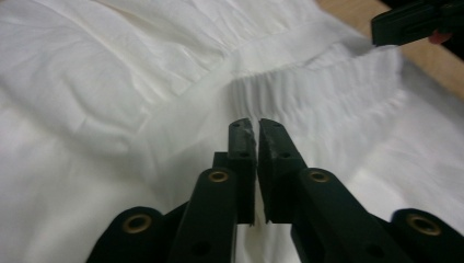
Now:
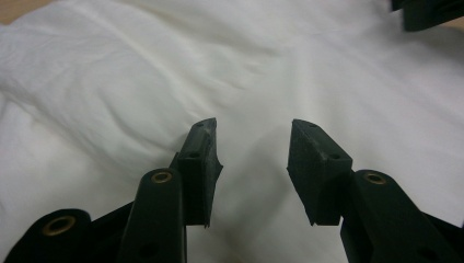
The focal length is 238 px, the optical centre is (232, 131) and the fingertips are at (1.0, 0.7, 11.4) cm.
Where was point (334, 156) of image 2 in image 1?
[284, 154]
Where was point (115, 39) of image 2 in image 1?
[79, 31]
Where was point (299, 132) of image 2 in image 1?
[262, 130]
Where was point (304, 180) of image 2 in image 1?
[263, 179]
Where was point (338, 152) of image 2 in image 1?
[290, 151]
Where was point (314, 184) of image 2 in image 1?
[268, 183]
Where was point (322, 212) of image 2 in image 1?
[276, 210]
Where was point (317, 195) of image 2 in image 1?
[269, 194]
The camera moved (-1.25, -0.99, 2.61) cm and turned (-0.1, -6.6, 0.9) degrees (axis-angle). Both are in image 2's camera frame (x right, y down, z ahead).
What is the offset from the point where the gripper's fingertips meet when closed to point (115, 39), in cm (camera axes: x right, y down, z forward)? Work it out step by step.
Match in image 1: (79, 31)
Lens distortion: small
With the camera's turn undone = (79, 31) rotated by (0.1, 6.6, -0.9) degrees = (114, 39)
Disparity in x = 114 - 115 = -1 px, too small to triangulate
Estimated depth: about 21.4 cm
Right of the camera = (x - centre x) * depth / focal length = (115 - 232) * 21.4 / 238 = -10.5 cm
Down from the camera = (y - centre y) * depth / focal length = (39 - 131) * 21.4 / 238 = -8.3 cm
From the fingertips = (right, down, depth) - fingertips = (-10.5, -8.3, 21.4) - (1.0, 0.7, 11.4) = (-11.5, -9.0, 10.0) cm
Between the fingers? no
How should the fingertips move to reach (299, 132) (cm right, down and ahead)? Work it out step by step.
Match in image 1: (262, 130)
Lens distortion: small
With the camera's turn undone = (262, 130) rotated by (0.1, 6.6, -0.9) degrees = (290, 129)
Disparity in x = 290 - 299 = -9 px, too small to triangulate
Estimated depth: about 10.0 cm
Right of the camera = (x - centre x) * depth / focal length = (299 - 232) * 10.0 / 238 = 2.8 cm
Down from the camera = (y - centre y) * depth / focal length = (132 - 131) * 10.0 / 238 = 0.0 cm
From the fingertips = (right, down, depth) - fingertips = (2.8, 0.0, 10.0) - (1.0, 0.7, 11.4) = (1.8, -0.7, -1.4) cm
Between the fingers? maybe
